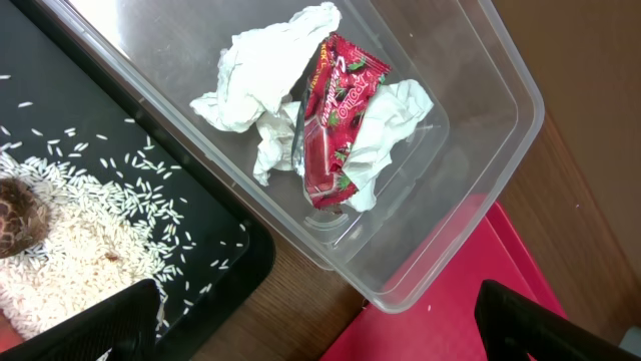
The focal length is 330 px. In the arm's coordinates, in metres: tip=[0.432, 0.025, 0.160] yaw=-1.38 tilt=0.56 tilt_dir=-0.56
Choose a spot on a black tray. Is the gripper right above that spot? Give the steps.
Black tray: pixel (50, 81)
Spot straight below the gripper: (232, 214)
Offset right in the image ≈ -0.111 m
Offset up in the image ≈ 0.090 m
Image right, in the arm's axes = (cos(yaw), sin(yaw)) = (cos(-1.38), sin(-1.38)) = (0.190, -0.982)
Image up, in the arm's axes = (-sin(yaw), cos(yaw)) = (0.982, 0.190)
Move = offset right × image right + offset up × image up = -0.111 × (0.190, -0.982) + 0.090 × (0.982, 0.190) = (0.067, 0.126) m
Goal = tip + move = (0.432, 0.025) + (0.067, 0.126) = (0.499, 0.151) m
Length of the move = √(0.067² + 0.126²) = 0.143 m
Lined up (within 0.02 m)? 0.143 ≥ 0.02, so no
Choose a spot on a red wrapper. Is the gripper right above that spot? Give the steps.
Red wrapper: pixel (351, 73)
Spot straight below the gripper: (232, 214)
Offset right in the image ≈ 0.081 m
Offset up in the image ≈ 0.107 m
Image right, in the arm's axes = (cos(yaw), sin(yaw)) = (cos(-1.38), sin(-1.38)) = (0.190, -0.982)
Image up, in the arm's axes = (-sin(yaw), cos(yaw)) = (0.982, 0.190)
Move = offset right × image right + offset up × image up = 0.081 × (0.190, -0.982) + 0.107 × (0.982, 0.190) = (0.120, -0.059) m
Goal = tip + move = (0.432, 0.025) + (0.120, -0.059) = (0.552, -0.034) m
Length of the move = √(0.120² + (-0.059)²) = 0.134 m
Lined up (within 0.02 m)? 0.134 ≥ 0.02, so no
